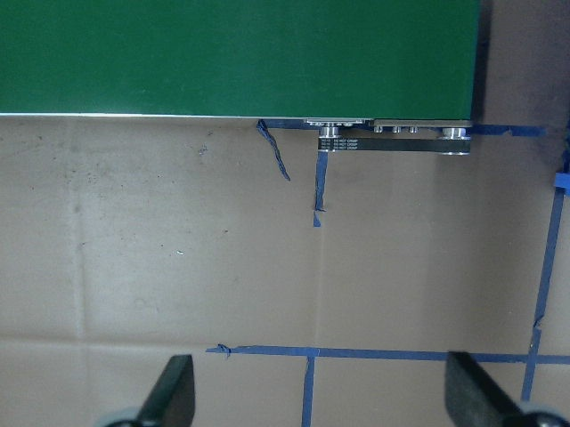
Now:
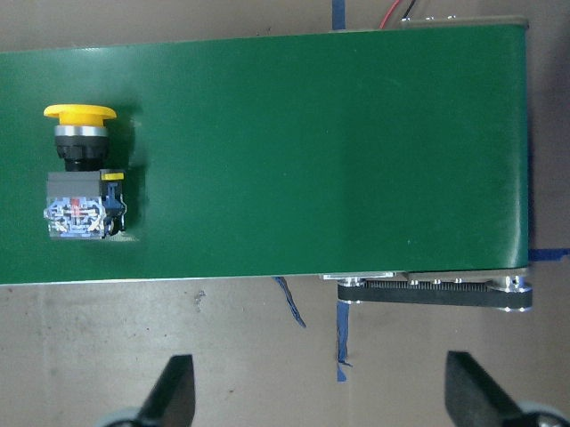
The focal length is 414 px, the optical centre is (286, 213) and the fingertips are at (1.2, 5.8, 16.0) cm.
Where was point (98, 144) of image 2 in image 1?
out of view
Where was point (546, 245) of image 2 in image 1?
[492, 121]
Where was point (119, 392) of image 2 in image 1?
[133, 228]
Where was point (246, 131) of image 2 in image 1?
out of view
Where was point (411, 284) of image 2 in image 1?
[376, 131]
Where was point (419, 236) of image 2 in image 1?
[382, 80]
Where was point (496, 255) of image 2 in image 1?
[445, 106]
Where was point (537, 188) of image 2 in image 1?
[490, 71]
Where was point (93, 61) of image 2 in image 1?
out of view
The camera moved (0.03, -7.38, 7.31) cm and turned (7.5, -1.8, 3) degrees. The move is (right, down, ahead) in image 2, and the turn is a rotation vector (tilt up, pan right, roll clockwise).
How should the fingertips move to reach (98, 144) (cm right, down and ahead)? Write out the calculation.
Same point in image 1: out of view, so can't triangulate
Depth by eye ≈ 25.2 cm
Right of the camera = (x - centre x) · depth / focal length = (98 - 286) · 25.2 / 414 = -11.4 cm
Down from the camera = (y - centre y) · depth / focal length = (144 - 213) · 25.2 / 414 = -4.2 cm
From the fingertips = (right, down, depth) - fingertips = (-11.4, -4.2, 25.2) - (1.2, 5.8, 16.0) = (-12.6, -10.0, 9.2) cm
Between the fingers? no
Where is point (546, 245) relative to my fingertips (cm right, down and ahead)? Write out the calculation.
Same point in image 1: (492, 121)
Lens distortion: small
With the camera's turn undone = (492, 121) rotated by (-7.5, 1.8, -3) degrees = (500, 165)
Disparity in y = 165 - 245 = -80 px
Pixels from centre = 165 - 213 = -48 px
Depth = (focal length · move down - pixels from centre · move ahead) / disparity = (414 · (-7.38) - (-48) · 7.31) / (-80) = (-3055.32 - (-350.88)) / (-80) = -2704.44 / (-80) = 33.8 cm
Right of the camera = (x - centre x) · depth / focal length = (546 - 286) · 33.8 / 414 = 21.2 cm
Down from the camera = (y - centre y) · depth / focal length = (245 - 213) · 33.8 / 414 = 2.6 cm
From the fingertips = (right, down, depth) - fingertips = (21.2, 2.6, 33.8) - (1.2, 5.8, 16.0) = (20.0, -3.2, 17.8) cm
Between the fingers? no
